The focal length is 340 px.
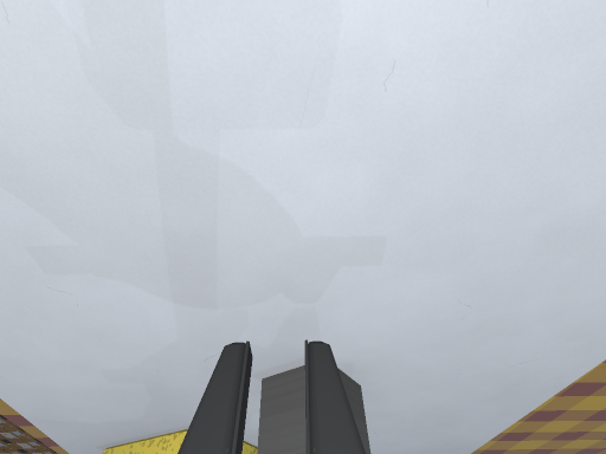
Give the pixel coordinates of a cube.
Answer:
[290, 412]

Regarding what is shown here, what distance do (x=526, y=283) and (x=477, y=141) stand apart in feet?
0.237

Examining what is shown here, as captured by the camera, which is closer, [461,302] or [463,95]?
[463,95]

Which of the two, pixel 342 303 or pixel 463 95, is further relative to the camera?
pixel 342 303

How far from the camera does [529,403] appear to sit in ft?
0.706

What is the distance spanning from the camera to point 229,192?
0.099m

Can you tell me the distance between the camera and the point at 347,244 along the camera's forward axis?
0.115 m

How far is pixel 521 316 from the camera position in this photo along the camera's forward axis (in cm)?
14.7

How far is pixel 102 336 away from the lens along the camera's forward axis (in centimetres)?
15.0

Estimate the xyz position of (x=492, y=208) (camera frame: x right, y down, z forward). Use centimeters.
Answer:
(5.8, -0.6, 10.6)

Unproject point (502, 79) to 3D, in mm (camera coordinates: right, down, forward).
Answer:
(46, -34, 79)

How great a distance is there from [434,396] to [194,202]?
0.185 m

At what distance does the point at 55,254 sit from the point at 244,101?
0.282 feet

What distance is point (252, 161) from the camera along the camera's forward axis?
0.092m

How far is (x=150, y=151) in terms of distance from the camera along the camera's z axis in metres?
0.090

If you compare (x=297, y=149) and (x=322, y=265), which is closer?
(x=297, y=149)

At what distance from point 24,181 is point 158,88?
0.166ft

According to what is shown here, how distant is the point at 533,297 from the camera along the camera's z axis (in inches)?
5.43
